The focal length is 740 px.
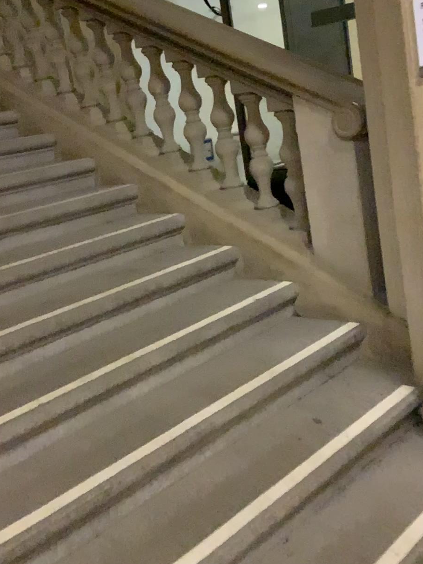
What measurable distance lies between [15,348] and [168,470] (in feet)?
2.38

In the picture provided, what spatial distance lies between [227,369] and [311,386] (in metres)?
0.34

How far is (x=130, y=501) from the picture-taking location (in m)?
2.22

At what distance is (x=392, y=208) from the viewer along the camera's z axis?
2.53 m

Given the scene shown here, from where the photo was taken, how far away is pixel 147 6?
141 inches

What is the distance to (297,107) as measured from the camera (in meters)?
3.04

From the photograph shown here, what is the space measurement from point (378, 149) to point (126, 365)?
119cm

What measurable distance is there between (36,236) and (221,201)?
2.91 feet

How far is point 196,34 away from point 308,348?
5.19ft

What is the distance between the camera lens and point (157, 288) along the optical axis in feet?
10.4

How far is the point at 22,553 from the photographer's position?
6.54 ft

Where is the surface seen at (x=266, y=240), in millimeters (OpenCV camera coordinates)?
(250, -191, 3371)

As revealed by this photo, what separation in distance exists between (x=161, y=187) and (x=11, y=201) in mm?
748

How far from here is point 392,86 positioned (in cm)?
244

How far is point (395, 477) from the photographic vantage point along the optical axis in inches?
97.5

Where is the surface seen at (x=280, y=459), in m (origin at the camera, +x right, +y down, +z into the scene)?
(0.22, 0.57, 2.42)

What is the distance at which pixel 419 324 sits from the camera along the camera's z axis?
2577 millimetres

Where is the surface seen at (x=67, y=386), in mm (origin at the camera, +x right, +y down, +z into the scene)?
(-477, 346, 2468)
